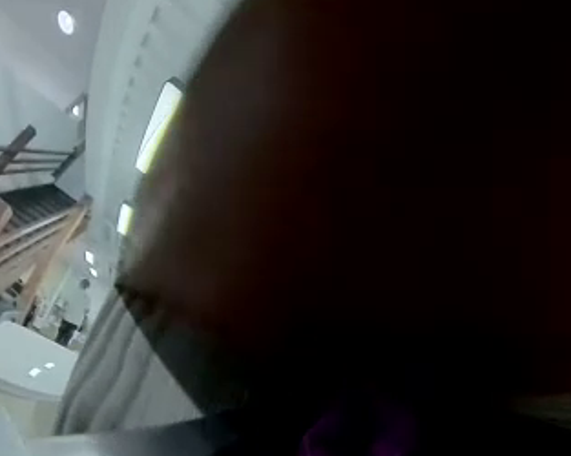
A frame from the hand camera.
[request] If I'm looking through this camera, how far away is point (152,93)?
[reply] The camera is 2178 mm from point (152,93).
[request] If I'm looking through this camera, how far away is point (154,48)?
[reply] The camera is 1844 mm from point (154,48).
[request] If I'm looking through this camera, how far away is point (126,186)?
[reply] The camera is 3460 mm from point (126,186).
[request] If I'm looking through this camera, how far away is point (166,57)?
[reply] The camera is 1868 mm from point (166,57).
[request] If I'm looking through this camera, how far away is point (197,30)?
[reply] The camera is 1635 mm from point (197,30).
